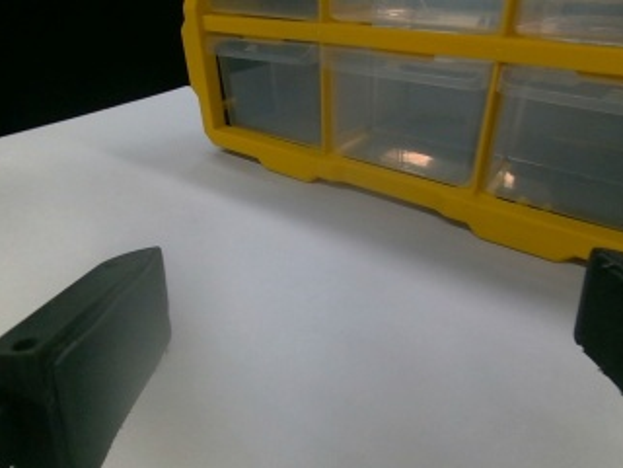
Say which is more distant from the camera: the surface at (x=265, y=188) or the surface at (x=536, y=127).
Answer:
the surface at (x=265, y=188)
I'm wondering how far the surface at (x=437, y=90) is from the surface at (x=536, y=127). (Unit: centimeters) Roughly is fine. Spell it out.
Answer:
six centimetres
What is the depth value of the surface at (x=115, y=164)? (Unit: centimeters) Roughly is fine. Spell it out.
Answer:
forty centimetres
How far is the surface at (x=511, y=170) from the surface at (x=265, y=188)? (Unit: centimeters) Roughly is fine. Spell it out.
Answer:
eighteen centimetres
Camera-to-surface at (x=250, y=192) range? (Unit: centimeters) Roughly is fine. Spell it out.
Answer:
thirty-four centimetres
Is the surface at (x=437, y=90) less than 18 centimetres away from where the picture was taken? Return a boolean.
Answer:
false
how far away is the surface at (x=61, y=172) from the camera in this shot
(Unit: centimeters) Roughly is fine. Spell it out.
Answer:
thirty-eight centimetres
